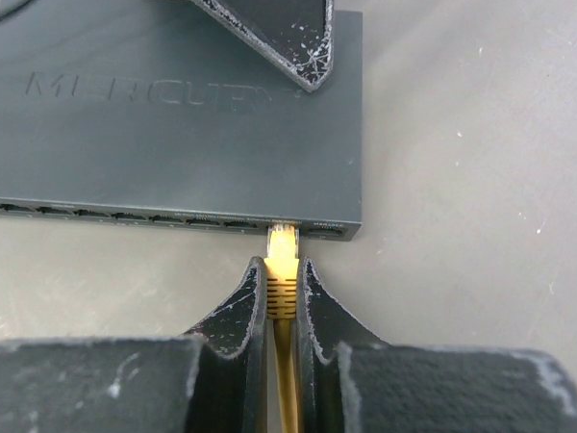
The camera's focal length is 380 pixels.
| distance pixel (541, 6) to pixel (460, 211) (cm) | 14 |
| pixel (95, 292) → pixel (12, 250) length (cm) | 4 |
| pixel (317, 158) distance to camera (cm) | 15 |
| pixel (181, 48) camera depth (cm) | 16 |
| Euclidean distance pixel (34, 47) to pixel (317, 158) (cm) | 13 |
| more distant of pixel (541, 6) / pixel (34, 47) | pixel (541, 6) |
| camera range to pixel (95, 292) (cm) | 15 |
